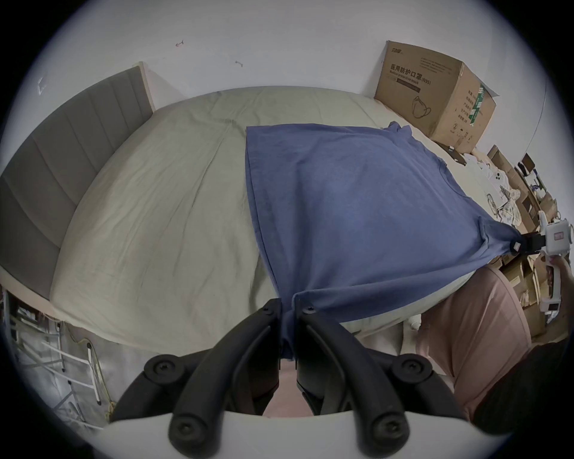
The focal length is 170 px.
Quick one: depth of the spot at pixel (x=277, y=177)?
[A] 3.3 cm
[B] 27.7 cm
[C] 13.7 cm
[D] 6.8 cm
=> [B]
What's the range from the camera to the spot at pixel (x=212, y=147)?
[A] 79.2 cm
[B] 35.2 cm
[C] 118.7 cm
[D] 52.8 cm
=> [B]
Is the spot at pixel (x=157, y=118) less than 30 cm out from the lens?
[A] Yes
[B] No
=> [B]
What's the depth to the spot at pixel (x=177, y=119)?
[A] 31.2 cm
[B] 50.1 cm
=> [B]
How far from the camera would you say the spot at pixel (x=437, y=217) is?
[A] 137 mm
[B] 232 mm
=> [B]
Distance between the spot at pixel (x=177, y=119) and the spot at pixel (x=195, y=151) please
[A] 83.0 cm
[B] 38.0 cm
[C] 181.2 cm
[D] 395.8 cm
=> [B]
